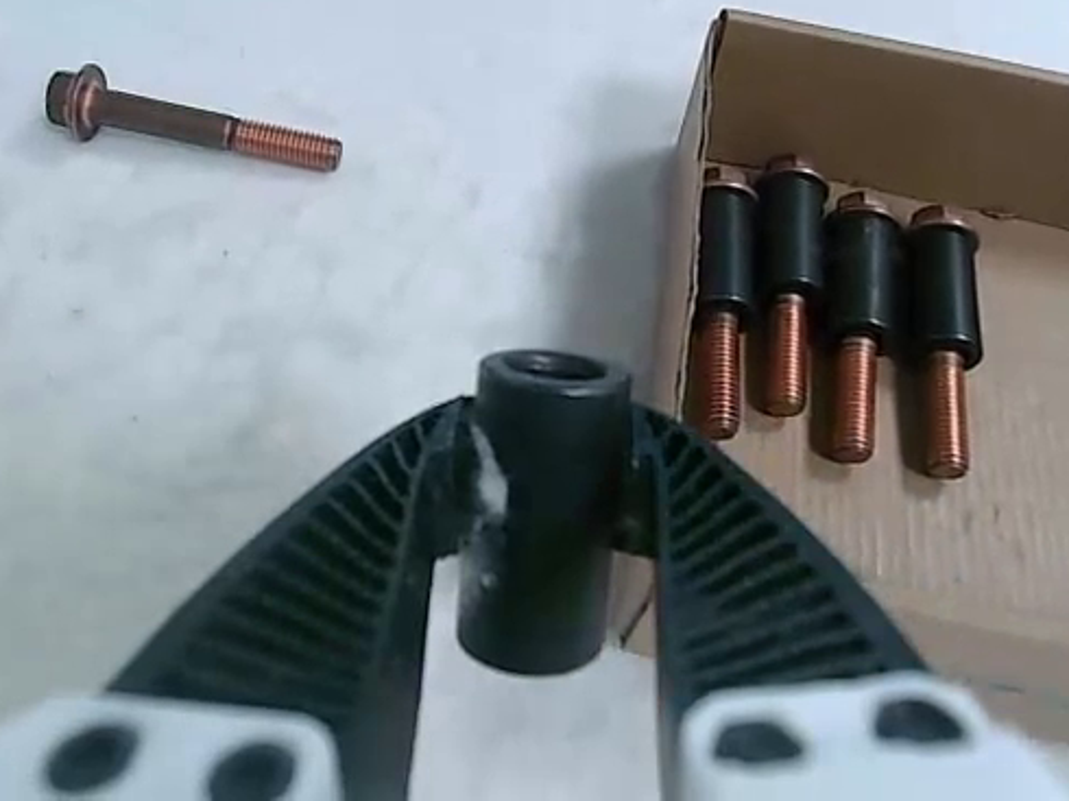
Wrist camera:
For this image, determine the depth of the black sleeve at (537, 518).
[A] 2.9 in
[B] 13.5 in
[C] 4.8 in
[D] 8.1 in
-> C
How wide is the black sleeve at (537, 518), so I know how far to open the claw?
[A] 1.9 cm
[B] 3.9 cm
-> A
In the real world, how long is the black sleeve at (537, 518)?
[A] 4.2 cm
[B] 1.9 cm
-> A
